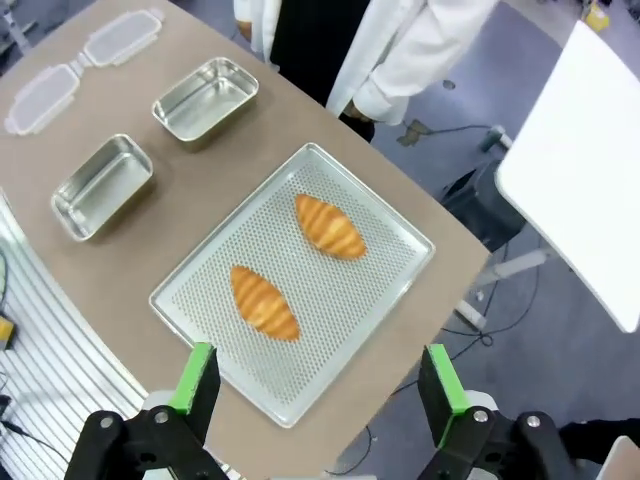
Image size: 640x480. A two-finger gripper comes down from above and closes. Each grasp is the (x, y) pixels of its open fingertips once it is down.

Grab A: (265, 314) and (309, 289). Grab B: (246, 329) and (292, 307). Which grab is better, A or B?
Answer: B

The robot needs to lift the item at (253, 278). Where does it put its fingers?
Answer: [[237, 321], [284, 290]]

